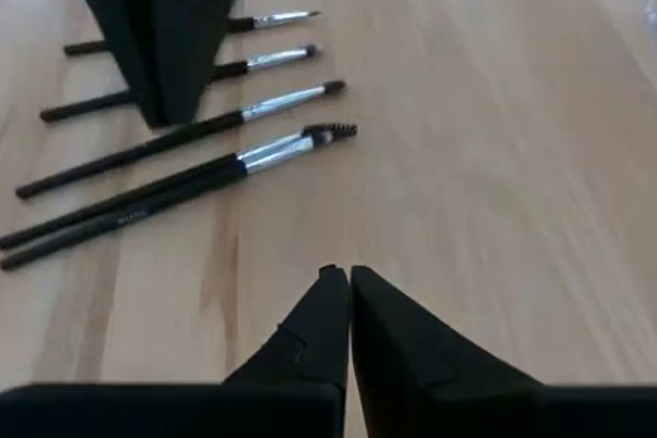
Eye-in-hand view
up-down alignment to the sticks at (164,142), tool frame:
up by 5 mm
the sticks at (164,142) lateral side:
left
